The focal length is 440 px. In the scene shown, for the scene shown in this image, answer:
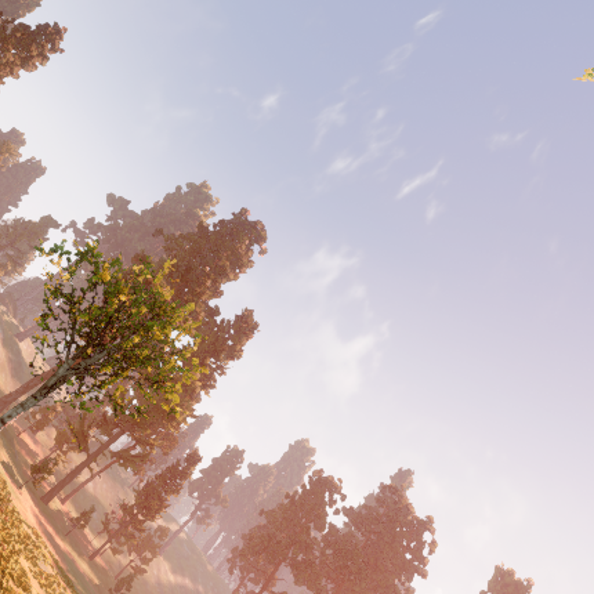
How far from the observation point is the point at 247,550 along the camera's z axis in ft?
192

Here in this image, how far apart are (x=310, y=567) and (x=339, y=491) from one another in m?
11.6

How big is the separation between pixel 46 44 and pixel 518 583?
105 meters

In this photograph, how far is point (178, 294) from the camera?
2034 inches

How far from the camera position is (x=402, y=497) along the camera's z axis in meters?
69.8

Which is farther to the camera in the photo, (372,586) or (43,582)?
(372,586)

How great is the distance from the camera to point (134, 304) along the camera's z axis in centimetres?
1649

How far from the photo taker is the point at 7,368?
231 feet

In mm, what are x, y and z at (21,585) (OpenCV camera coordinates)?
(-11799, 12161, 18564)

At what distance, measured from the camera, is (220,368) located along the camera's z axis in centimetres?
5782

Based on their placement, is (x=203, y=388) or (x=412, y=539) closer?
(x=203, y=388)

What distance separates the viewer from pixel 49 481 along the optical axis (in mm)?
56387

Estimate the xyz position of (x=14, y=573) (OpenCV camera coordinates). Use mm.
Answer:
(-11990, 11596, 18359)

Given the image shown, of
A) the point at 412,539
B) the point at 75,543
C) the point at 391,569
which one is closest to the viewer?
the point at 75,543

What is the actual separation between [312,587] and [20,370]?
58654 mm

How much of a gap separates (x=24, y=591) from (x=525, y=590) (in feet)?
267

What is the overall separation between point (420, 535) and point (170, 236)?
191 ft

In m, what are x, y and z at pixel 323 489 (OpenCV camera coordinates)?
(3.54, 28.38, 68.07)

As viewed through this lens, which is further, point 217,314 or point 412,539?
point 412,539

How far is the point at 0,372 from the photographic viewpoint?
6634cm

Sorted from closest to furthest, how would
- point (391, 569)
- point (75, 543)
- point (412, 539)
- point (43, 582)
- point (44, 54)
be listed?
point (43, 582)
point (75, 543)
point (44, 54)
point (391, 569)
point (412, 539)

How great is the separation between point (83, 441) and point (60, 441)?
11220 mm

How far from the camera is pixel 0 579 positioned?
48.5 ft
